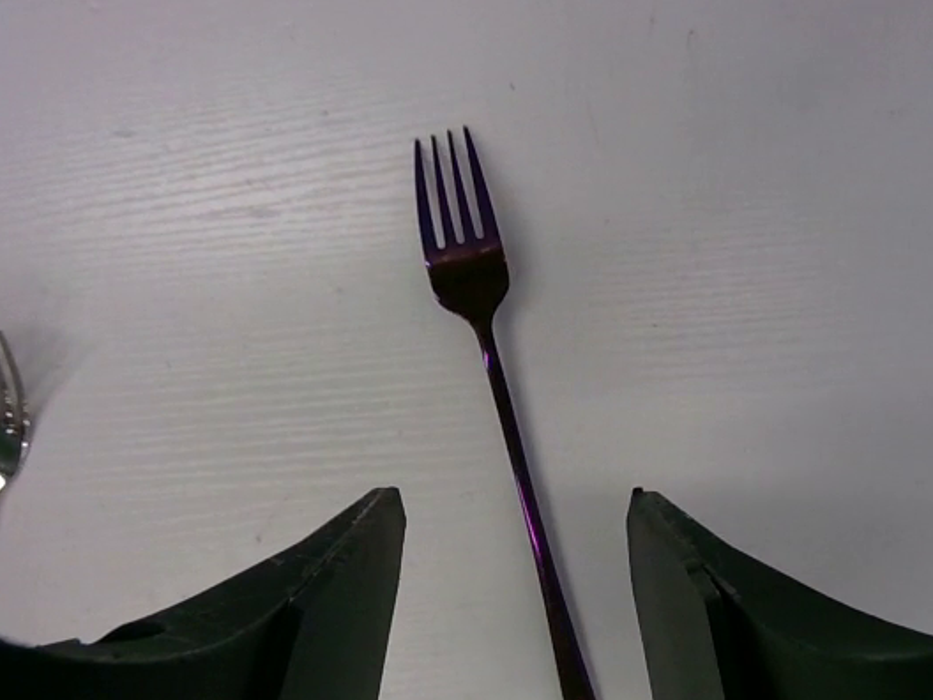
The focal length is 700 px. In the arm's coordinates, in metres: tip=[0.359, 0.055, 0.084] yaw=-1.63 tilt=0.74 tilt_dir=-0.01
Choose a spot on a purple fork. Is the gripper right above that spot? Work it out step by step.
Purple fork: at (515, 449)
Where the gripper would land: (528, 440)
Error right in the picture ≈ -0.004 m
Error up in the picture ≈ -0.001 m
Picture right, in the arm's axes = (cos(yaw), sin(yaw)) = (cos(-1.63), sin(-1.63)) = (-0.059, -0.998)
Picture up, in the arm's axes = (-sin(yaw), cos(yaw)) = (0.998, -0.059)
Move = error right × picture right + error up × picture up = -0.004 × (-0.059, -0.998) + (-0.001) × (0.998, -0.059) = (-0.001, 0.004) m
Goal = tip + move = (0.359, 0.055) + (-0.001, 0.004) = (0.358, 0.059) m
Distance to move = √((-0.001)² + 0.004²) = 0.004 m
Lined up (within 0.02 m)? 0.004 < 0.02, so yes
